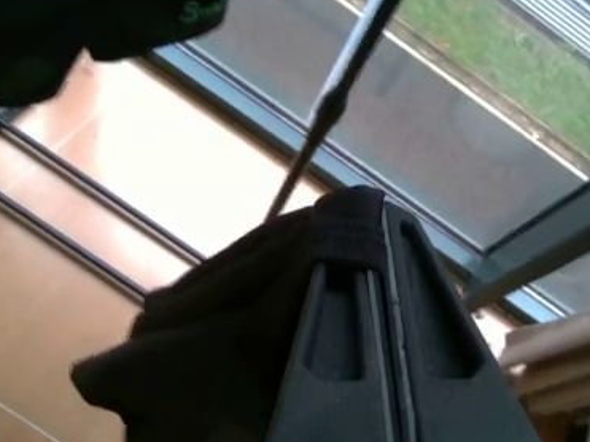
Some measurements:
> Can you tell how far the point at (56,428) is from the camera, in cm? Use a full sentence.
The point at (56,428) is at a depth of 106 centimetres.
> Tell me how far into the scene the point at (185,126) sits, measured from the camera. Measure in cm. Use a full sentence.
Seen from the camera, the point at (185,126) lies at a depth of 138 centimetres.
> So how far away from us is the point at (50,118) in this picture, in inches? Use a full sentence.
The estimated depth of the point at (50,118) from the camera is 50 inches.
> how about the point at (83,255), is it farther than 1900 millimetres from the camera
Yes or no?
No.
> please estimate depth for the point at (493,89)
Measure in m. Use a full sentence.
The point at (493,89) has a depth from the camera of 1.21 metres.
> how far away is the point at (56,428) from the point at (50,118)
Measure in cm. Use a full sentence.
The real-world distance between the point at (50,118) and the point at (56,428) is approximately 70 centimetres.
